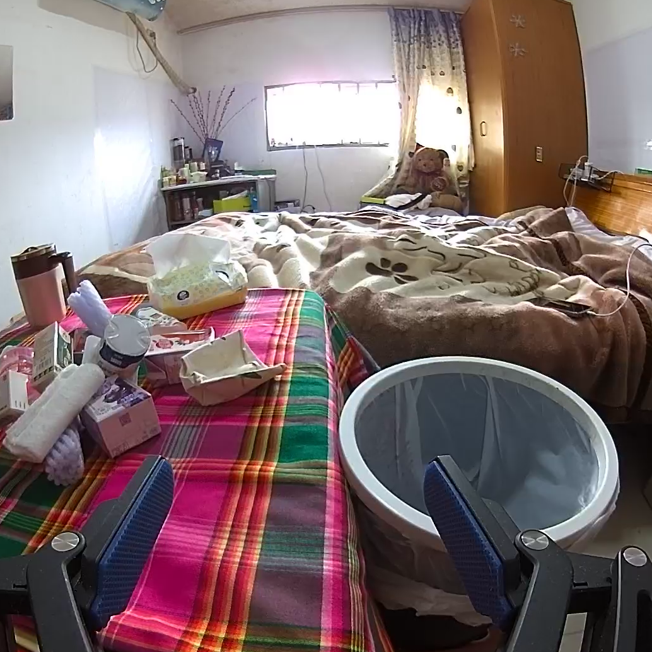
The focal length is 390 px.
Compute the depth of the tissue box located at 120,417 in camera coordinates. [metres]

around 0.274 m

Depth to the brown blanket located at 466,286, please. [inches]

around 32.0 in

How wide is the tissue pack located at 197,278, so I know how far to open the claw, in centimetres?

around 13.7 cm

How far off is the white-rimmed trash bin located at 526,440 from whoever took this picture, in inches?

around 13.8 in

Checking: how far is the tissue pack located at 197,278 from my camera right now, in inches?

around 21.0 in

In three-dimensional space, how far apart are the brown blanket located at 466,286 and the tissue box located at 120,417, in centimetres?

around 78.5 cm

